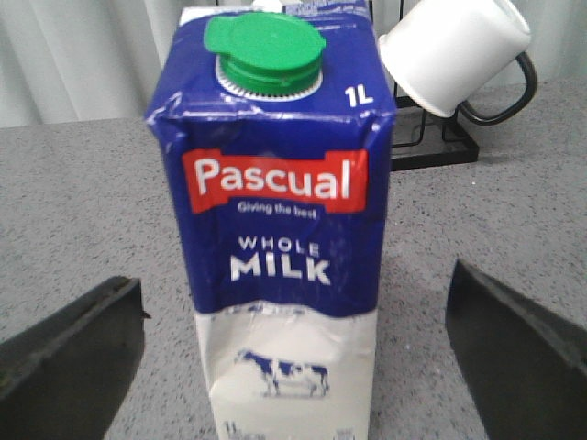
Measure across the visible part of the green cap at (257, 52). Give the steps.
Actual span ≈ 3.3 cm
Endpoints: (205, 48), (322, 58)
Span in pixels = √((322 − 205)² + (58 − 48)²) = 117 px
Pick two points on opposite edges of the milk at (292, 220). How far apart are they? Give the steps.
Actual span ≈ 6.6 cm
Endpoints: (177, 220), (384, 220)
Span in pixels = 384 − 177 = 207 px
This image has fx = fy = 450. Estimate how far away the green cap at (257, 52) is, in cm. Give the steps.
Depth = focal length × actual span ÷ span in pixels = 450 × 3.3 ÷ 117 = 12.7 cm
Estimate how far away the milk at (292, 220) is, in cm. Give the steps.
Depth = focal length × actual span ÷ span in pixels = 450 × 6.6 ÷ 207 = 14.3 cm
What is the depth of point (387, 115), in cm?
12.4
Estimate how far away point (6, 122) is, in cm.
57.0
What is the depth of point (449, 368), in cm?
26.5
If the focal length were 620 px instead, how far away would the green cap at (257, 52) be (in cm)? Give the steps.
Depth = focal length × actual span ÷ span in pixels = 620 × 3.3 ÷ 117 = 17.5 cm
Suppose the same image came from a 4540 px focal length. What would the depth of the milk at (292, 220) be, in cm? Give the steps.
Depth = focal length × actual span ÷ span in pixels = 4540 × 6.6 ÷ 207 = 144.8 cm
